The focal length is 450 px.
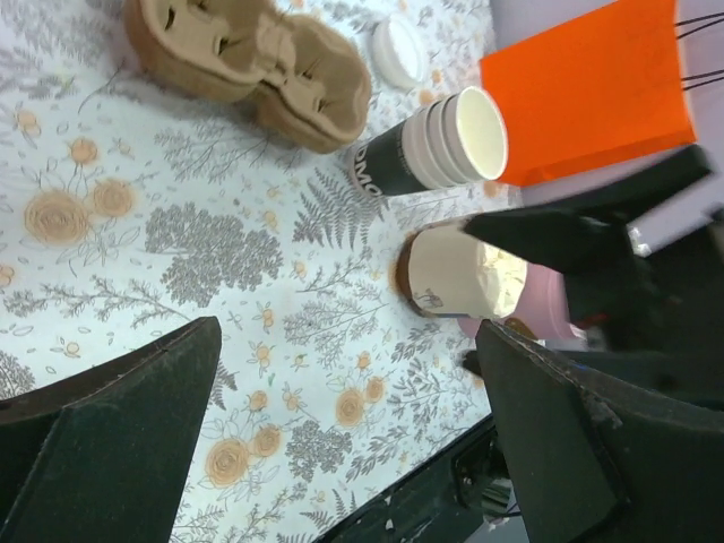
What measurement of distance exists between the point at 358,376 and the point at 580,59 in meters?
0.563

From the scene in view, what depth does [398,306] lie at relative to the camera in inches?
21.76

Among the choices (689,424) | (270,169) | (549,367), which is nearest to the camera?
(689,424)

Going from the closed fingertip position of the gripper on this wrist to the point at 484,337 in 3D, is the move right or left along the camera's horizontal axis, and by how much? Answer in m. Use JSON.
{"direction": "right", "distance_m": 0.044}

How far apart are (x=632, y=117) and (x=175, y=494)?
2.307ft

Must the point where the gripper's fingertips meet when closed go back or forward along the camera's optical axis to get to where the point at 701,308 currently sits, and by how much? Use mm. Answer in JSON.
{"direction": "forward", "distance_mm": 52}

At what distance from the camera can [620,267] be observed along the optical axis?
0.248 m

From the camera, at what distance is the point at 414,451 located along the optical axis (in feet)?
1.807

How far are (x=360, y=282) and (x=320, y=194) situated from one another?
0.110 m

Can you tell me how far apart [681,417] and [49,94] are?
1.314 ft

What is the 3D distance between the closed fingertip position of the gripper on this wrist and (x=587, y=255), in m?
0.188

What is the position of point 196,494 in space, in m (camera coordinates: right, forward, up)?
(-0.130, 0.364, -0.181)

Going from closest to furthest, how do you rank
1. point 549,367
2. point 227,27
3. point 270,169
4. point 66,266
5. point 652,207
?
point 549,367
point 652,207
point 66,266
point 227,27
point 270,169

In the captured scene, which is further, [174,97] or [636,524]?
[174,97]

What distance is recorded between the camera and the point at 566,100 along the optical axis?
0.658 m

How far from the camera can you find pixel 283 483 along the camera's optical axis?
0.420 metres

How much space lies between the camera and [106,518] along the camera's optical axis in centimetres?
8.2

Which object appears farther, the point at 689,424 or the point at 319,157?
the point at 319,157

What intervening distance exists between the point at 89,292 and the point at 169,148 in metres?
0.135

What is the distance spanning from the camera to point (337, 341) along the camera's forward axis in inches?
18.97

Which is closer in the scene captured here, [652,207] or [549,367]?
[549,367]

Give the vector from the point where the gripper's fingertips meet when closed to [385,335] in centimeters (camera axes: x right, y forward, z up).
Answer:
(4.0, 38.3, -5.3)

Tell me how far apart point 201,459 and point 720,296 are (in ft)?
1.211

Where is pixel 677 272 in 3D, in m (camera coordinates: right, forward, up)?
(0.167, 0.226, 0.002)

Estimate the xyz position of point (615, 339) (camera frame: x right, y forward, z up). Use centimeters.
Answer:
(14.8, 24.7, -3.6)

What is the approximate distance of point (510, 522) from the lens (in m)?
0.683

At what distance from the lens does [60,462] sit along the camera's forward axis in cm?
6.9
